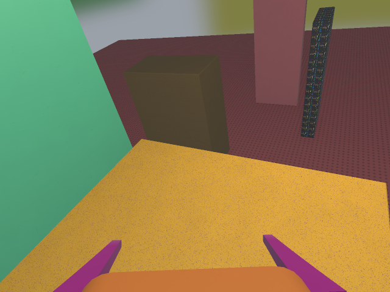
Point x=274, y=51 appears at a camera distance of 7.0 feet.
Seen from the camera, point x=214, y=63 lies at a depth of 5.0 feet.
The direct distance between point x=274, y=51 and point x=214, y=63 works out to 2.9 feet.
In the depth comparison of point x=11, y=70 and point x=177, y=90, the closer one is point x=11, y=70.
